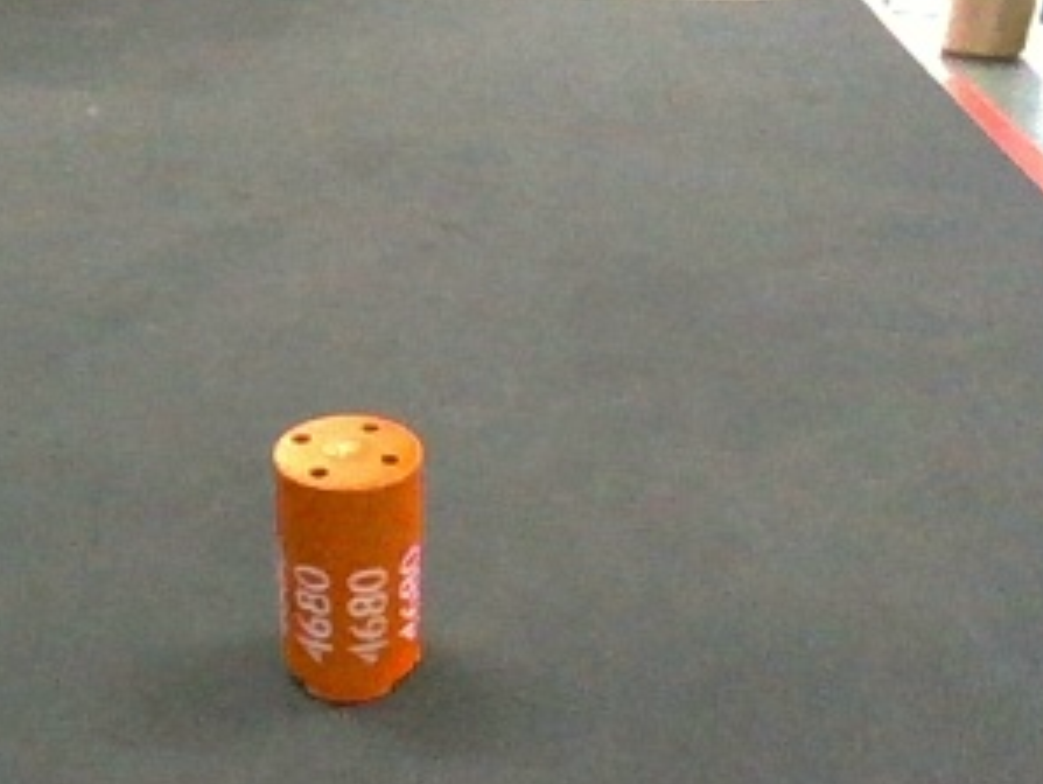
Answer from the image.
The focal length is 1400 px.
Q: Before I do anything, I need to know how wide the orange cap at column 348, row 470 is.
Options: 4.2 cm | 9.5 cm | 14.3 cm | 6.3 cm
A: 4.2 cm
